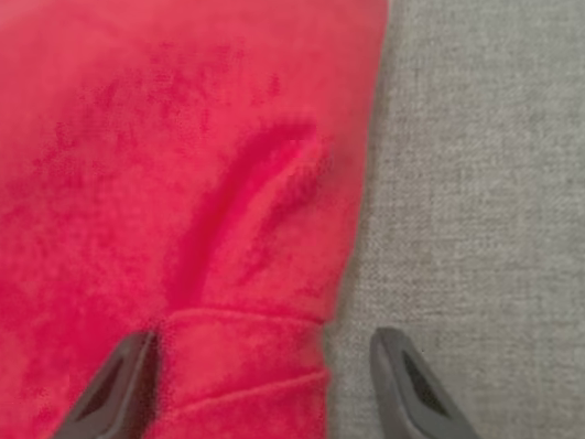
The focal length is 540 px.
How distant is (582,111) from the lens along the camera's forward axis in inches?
4.55

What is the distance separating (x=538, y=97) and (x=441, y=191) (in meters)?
0.029

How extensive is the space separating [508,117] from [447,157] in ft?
0.049

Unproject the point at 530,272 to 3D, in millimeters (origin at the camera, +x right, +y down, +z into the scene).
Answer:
(44, 10, 100)

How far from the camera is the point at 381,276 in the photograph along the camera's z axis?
0.109 metres

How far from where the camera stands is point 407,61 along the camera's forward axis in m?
0.138

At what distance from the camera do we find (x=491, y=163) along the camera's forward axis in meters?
0.115

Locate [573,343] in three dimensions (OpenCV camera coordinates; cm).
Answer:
(4.9, 2.1, 9.1)

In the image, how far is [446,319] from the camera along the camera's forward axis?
0.329ft

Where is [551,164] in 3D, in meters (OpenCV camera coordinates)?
(0.051, -0.010, 0.111)

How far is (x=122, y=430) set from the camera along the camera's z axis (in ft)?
0.270

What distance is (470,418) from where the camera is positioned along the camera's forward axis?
90 mm

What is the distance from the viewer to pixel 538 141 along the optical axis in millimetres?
115

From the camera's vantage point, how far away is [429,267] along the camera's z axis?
107 millimetres
